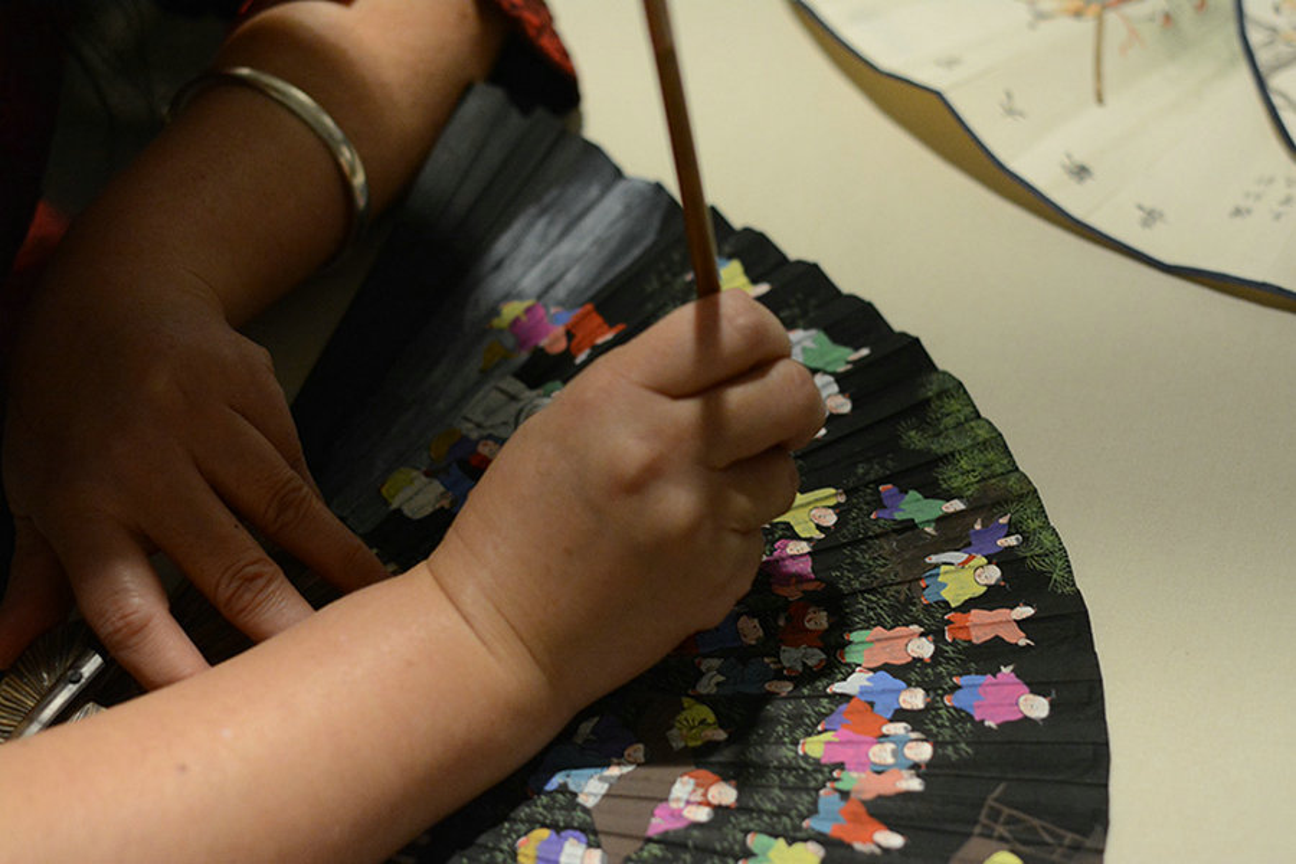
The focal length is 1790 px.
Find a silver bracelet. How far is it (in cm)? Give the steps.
Location: (306, 117)
Opposite edges: (213, 69), (367, 190)
Size in the image = √((367 − 213)² + (190 − 69)²) = 196 px
True size ≈ 6.0 cm
Distance from the camera = focal length × true size / size in the image = 1790 × 6.0 / 196 = 54.8 cm
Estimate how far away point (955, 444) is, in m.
0.477
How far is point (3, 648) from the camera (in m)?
0.457
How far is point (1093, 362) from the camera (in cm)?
52.8
